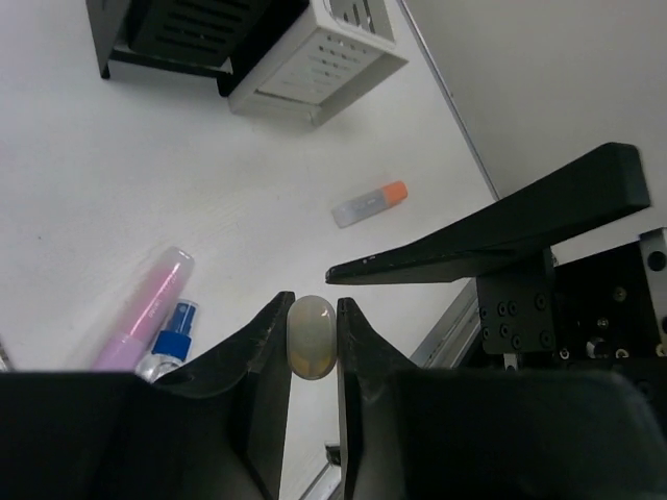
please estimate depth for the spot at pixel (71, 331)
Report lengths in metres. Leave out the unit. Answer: 0.251
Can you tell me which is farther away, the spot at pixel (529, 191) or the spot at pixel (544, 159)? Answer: spot at pixel (544, 159)
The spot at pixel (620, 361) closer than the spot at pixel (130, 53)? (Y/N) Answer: Y
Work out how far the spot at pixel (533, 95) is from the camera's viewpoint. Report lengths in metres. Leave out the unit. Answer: 0.674
